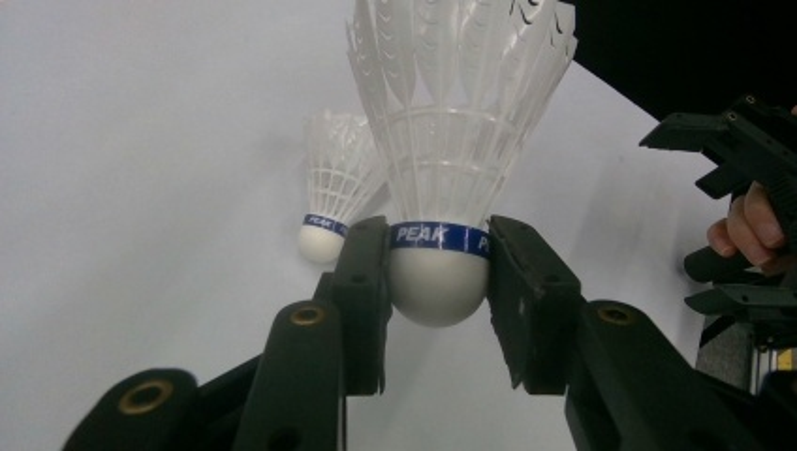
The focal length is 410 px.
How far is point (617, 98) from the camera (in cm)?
39.8
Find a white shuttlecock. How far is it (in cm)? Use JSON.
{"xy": [344, 164], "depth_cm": 22.0}
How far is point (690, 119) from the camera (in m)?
0.225
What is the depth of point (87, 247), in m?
0.203
